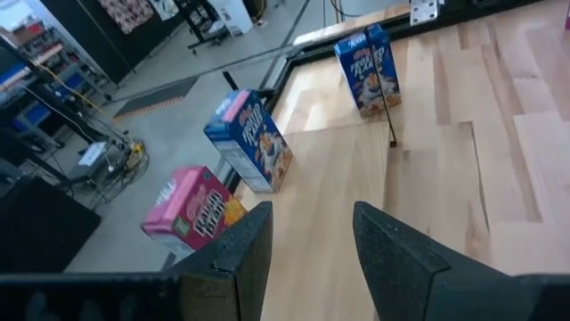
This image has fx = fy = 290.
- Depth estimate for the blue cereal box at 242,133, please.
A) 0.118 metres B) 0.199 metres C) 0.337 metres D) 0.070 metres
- C
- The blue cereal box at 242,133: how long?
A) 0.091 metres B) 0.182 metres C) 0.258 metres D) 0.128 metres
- D
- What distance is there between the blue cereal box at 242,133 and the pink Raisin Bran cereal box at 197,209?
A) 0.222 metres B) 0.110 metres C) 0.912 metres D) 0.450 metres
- B
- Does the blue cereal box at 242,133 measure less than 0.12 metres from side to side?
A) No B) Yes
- B
